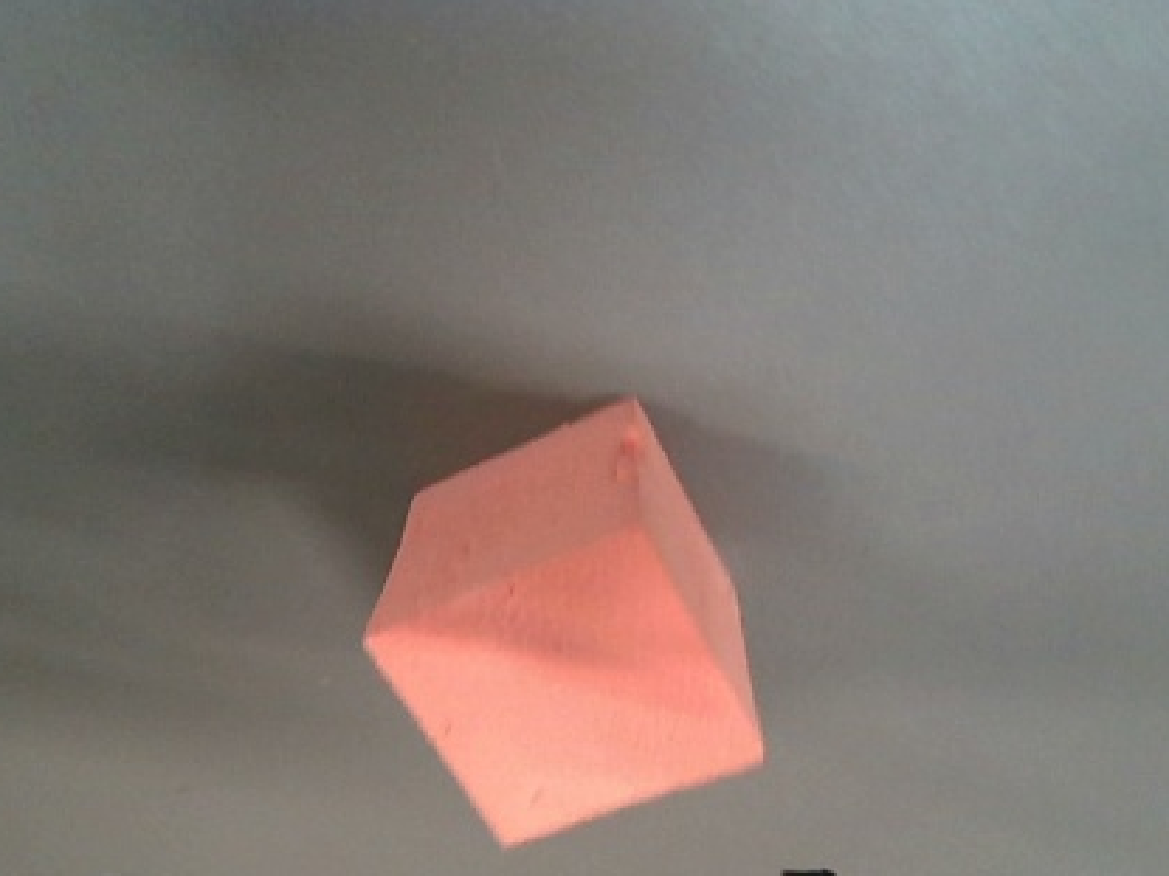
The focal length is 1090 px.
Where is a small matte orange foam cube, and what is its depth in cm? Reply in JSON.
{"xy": [556, 626], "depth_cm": 20.6}
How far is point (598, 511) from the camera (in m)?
0.206
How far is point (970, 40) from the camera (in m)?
0.205
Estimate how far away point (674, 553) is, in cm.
21.1
